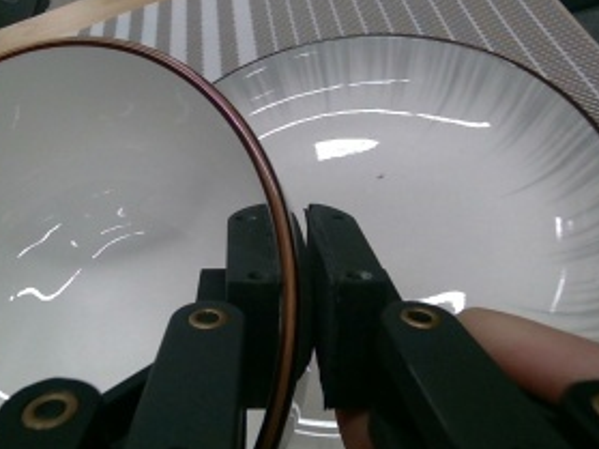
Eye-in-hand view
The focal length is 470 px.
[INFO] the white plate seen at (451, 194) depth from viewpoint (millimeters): 188
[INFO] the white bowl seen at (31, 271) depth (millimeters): 167
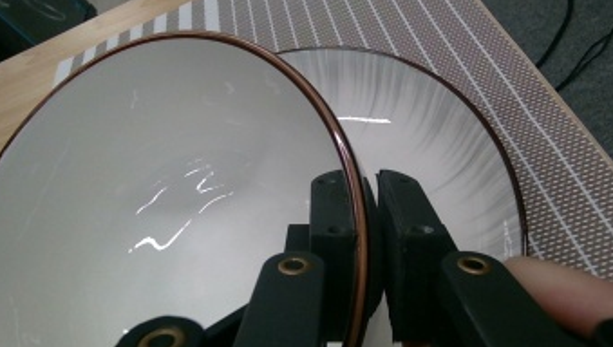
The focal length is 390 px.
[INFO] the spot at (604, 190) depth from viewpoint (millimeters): 137
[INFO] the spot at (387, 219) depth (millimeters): 86
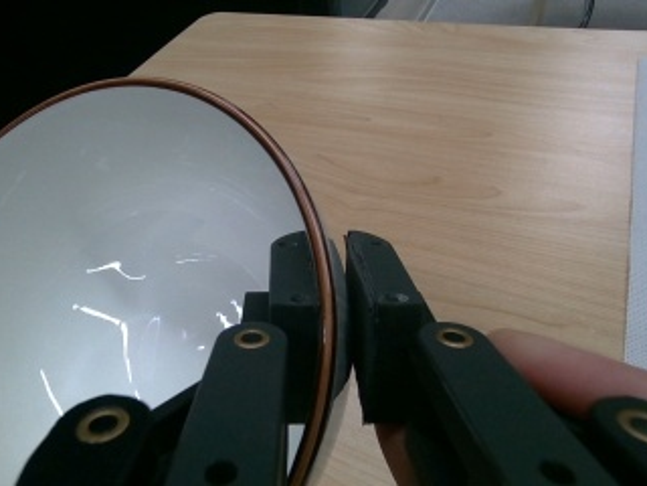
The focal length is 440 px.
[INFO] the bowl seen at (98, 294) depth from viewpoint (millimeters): 173
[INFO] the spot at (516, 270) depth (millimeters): 268
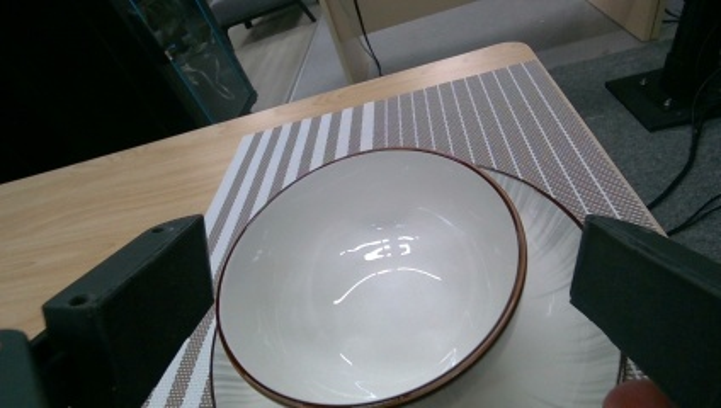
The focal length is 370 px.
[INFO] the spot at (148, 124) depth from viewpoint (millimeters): 1325
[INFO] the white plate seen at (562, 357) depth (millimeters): 147
